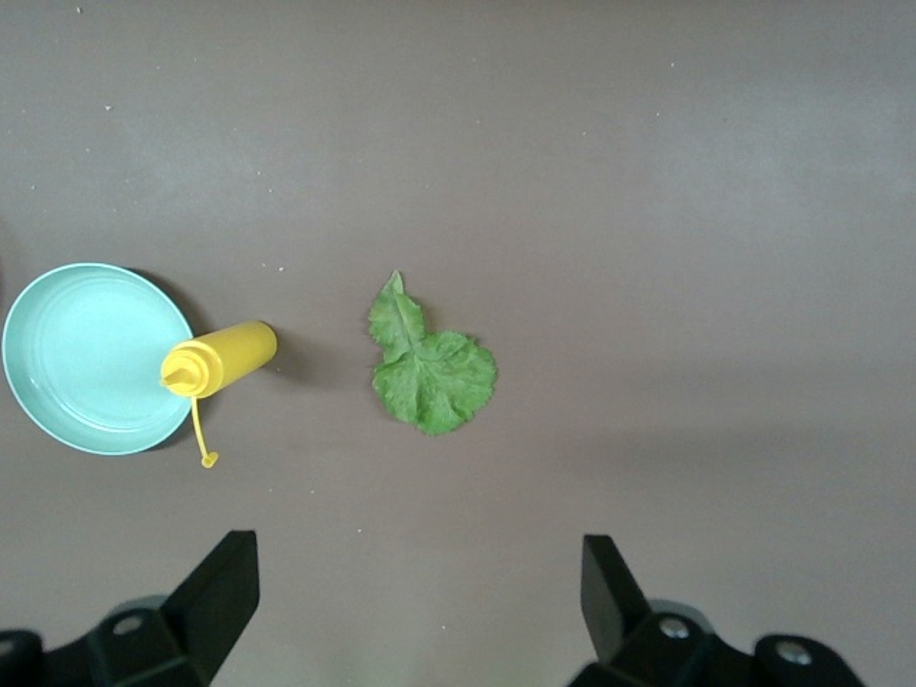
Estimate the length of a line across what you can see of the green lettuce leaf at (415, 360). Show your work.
Actual size ≈ 14.3 cm
Edge pixels: (369, 320), (474, 412)
Size in pixels = √((474 - 369)² + (412 - 320)²) = 140 px
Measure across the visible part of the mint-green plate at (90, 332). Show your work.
Actual size ≈ 19.6 cm
Edge pixels: (94, 452), (98, 263)
Size in pixels = √((98 - 94)² + (452 - 263)²) = 189 px
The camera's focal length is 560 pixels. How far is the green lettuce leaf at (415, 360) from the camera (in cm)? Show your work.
Distance from the camera = focal length · actual size / size in pixels = 560 · 14.3 / 140 = 57.2 cm
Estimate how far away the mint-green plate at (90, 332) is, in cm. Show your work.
Distance from the camera = focal length · actual size / size in pixels = 560 · 19.6 / 189 = 58.1 cm
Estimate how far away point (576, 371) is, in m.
0.58
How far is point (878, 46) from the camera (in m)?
0.52
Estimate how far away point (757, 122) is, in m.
0.53
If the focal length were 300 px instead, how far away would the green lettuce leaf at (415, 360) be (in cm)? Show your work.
Distance from the camera = focal length · actual size / size in pixels = 300 · 14.3 / 140 = 30.6 cm
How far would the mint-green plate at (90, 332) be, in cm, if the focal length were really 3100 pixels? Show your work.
Distance from the camera = focal length · actual size / size in pixels = 3100 · 19.6 / 189 = 321.5 cm
